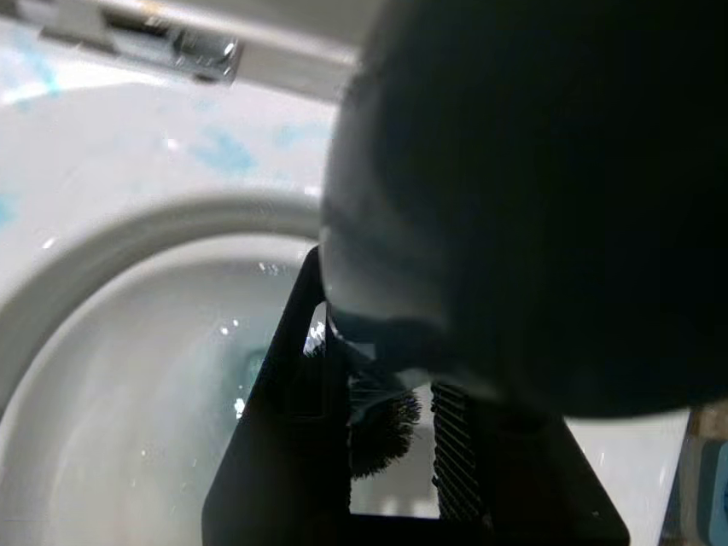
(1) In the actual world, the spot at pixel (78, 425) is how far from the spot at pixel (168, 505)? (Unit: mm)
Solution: Just about 95 mm.
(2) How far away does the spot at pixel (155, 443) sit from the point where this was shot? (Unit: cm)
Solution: The depth is 38.3 cm.
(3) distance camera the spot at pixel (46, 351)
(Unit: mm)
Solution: Depth: 296 mm.
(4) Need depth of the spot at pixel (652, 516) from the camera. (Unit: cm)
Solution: It's 26.2 cm away.
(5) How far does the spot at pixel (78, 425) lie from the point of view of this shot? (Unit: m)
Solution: Roughly 0.335 m from the viewpoint.
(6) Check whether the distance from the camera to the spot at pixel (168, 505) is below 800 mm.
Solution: yes
